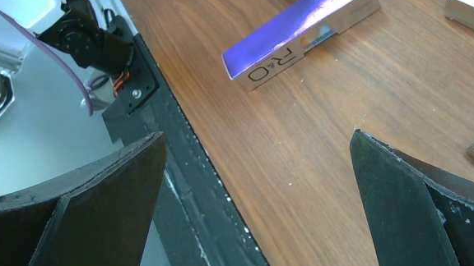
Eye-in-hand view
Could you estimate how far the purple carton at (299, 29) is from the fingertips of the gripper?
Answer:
about 0.230 m
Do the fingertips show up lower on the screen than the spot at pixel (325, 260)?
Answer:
no
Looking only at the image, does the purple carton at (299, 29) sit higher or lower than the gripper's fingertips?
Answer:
higher
